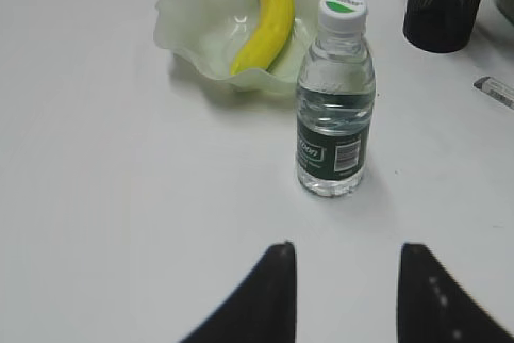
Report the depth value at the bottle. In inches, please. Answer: 14.2 inches
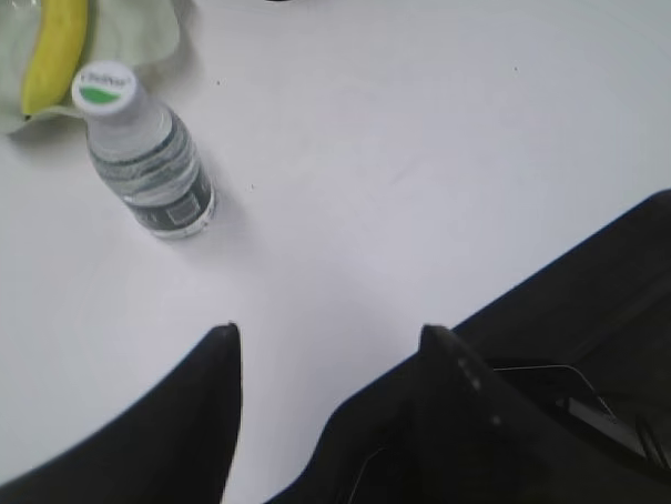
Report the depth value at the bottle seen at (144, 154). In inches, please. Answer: 11.7 inches
